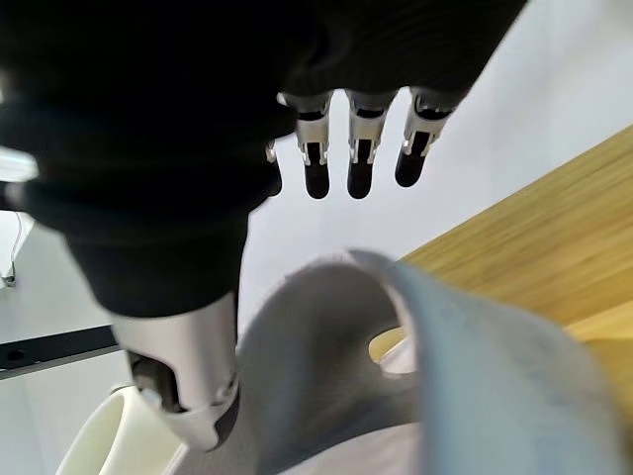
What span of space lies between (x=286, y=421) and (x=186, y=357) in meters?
0.066

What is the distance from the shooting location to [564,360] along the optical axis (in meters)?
0.110

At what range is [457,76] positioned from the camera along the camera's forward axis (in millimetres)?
78

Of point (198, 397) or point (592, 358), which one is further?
point (592, 358)

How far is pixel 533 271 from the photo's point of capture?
189mm

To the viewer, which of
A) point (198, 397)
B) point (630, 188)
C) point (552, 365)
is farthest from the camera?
point (630, 188)

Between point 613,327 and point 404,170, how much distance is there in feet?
0.459

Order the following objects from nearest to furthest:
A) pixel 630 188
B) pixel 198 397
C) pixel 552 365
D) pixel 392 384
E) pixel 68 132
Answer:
pixel 68 132 → pixel 198 397 → pixel 552 365 → pixel 392 384 → pixel 630 188

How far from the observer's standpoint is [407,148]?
0.143 m

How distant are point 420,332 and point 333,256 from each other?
0.099 ft

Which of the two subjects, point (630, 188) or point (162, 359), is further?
point (630, 188)

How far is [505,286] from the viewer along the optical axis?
0.195m

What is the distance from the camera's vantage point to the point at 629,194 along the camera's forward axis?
168mm

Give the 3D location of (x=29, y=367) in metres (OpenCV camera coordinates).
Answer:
(-0.245, 0.103, 0.275)

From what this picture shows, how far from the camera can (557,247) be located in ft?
0.602

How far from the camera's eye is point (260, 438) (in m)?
0.117

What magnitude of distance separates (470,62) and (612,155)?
171 mm

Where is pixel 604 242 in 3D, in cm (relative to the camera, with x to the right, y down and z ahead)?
(16.8, -0.5, 17.2)

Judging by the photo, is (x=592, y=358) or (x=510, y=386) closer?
(x=510, y=386)

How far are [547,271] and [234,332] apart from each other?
0.197m

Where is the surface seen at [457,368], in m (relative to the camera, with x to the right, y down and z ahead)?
(0.036, 0.027, 0.072)

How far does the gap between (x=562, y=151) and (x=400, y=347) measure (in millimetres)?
181

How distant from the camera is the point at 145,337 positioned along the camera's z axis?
6.0cm
